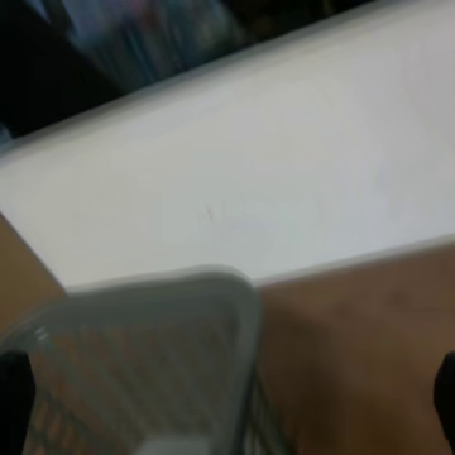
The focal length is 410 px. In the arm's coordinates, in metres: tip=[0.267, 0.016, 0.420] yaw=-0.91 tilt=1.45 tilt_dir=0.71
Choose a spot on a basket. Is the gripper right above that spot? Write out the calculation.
Basket: pixel (140, 349)
Going straight down, the gripper lands: below the picture
Gap right in the picture: about -0.191 m
Gap up in the picture: about 0.238 m
Picture right, in the arm's axes = (cos(yaw), sin(yaw)) = (cos(-0.91), sin(-0.91)) = (0.614, -0.790)
Picture up, in the arm's axes = (-sin(yaw), cos(yaw)) = (0.790, 0.614)
Move = gap right * picture right + gap up * picture up = -0.191 * (0.614, -0.790) + 0.238 * (0.790, 0.614) = (0.071, 0.297) m
Goal = tip + move = (0.267, 0.016) + (0.071, 0.297) = (0.338, 0.313) m
Distance to move = sqrt(0.071^2 + 0.297^2) = 0.305 m
Lined up (within 0.02 m)? 0.305 >= 0.02, so no
